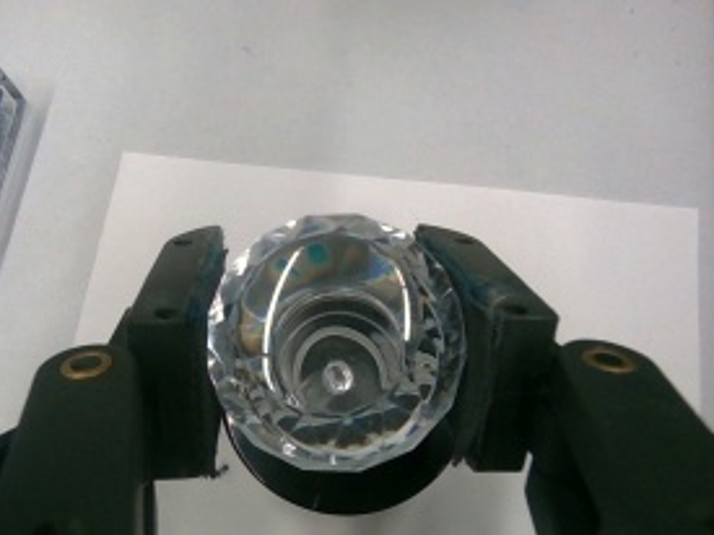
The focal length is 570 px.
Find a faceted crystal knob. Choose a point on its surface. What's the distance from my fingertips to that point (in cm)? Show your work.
Where the fingertips would meet: pixel (316, 287), depth ≈ 10.8 cm
Faceted crystal knob: pixel (333, 341), depth ≈ 9.0 cm
Ahead = object depth - fingertip depth = 9.0 - 10.8 = -1.8 cm
Right of the fingertips ≈ 0.2 cm
Down from the fingertips ≈ 0.9 cm
Straight-line distance = √(ahead² + right² + down²) = √((-1.8)² + 0.2² + 0.9²) = 2.0 cm
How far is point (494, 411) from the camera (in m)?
0.083
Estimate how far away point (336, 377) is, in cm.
8.7
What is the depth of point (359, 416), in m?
0.084
